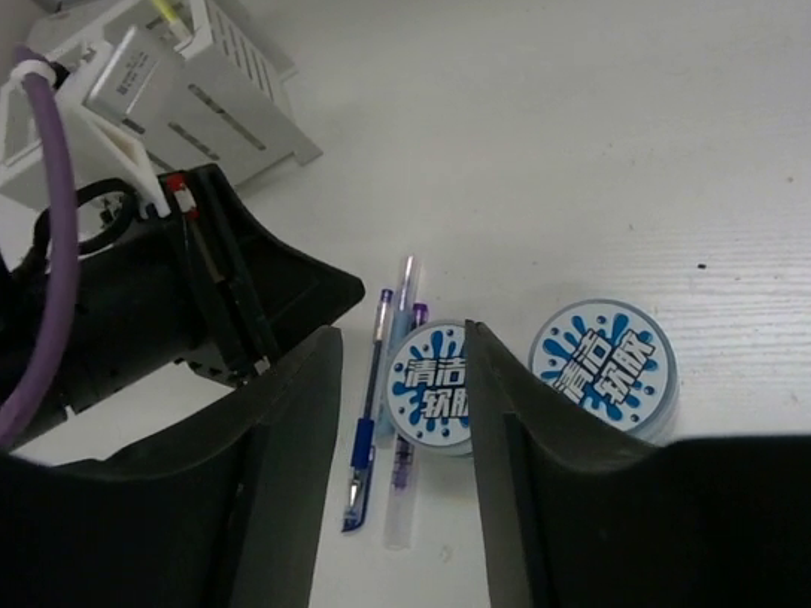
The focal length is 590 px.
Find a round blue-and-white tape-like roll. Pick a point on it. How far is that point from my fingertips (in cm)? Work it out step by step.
Where the fingertips would meet: pixel (402, 337), depth ~ 14.9 cm
Round blue-and-white tape-like roll: pixel (601, 352), depth ~ 26.2 cm
Ahead = object depth - fingertip depth = 26.2 - 14.9 = 11.3 cm
Right of the fingertips ~ 8.4 cm
Down from the fingertips ~ 2.2 cm
Total distance = sqrt(ahead**2 + right**2 + down**2) = sqrt(11.3**2 + 8.4**2 + 2.2**2) = 14.3 cm
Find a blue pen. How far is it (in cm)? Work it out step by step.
Pixel: (363, 456)
Edges: (353, 531), (384, 290)
Apparent size = sqrt((384 - 353)**2 + (531 - 290)**2) = 243 px
Actual size ~ 14.9 cm
Depth = focal length * actual size / apparent size = 590 * 14.9 / 243 = 36.2 cm
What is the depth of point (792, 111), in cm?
33.3
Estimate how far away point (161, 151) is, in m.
0.41
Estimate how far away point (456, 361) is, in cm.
28.7
